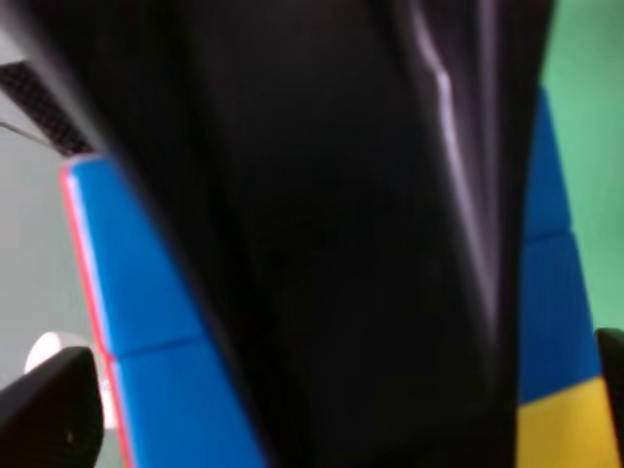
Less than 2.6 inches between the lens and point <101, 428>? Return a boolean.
False

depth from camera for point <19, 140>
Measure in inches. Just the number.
19.5

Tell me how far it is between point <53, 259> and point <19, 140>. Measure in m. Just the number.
0.103

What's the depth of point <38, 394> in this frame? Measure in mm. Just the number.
99

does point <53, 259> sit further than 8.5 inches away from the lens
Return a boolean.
True

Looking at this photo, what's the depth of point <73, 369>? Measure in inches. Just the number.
4.3

